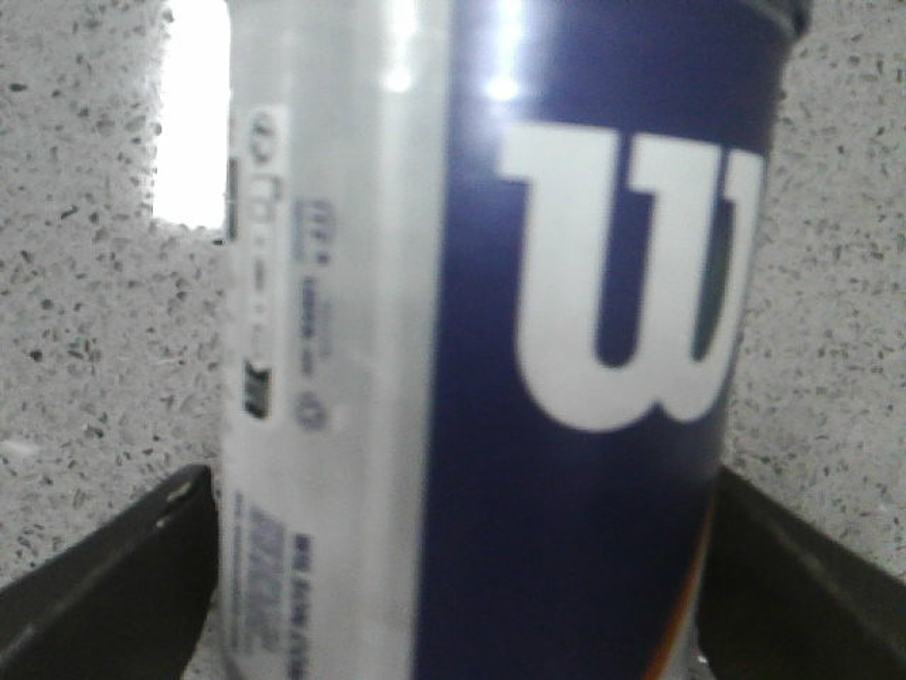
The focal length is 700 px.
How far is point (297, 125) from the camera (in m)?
0.07
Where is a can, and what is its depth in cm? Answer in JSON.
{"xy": [482, 356], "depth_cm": 6.8}
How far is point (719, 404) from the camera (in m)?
0.08
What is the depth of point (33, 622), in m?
0.07
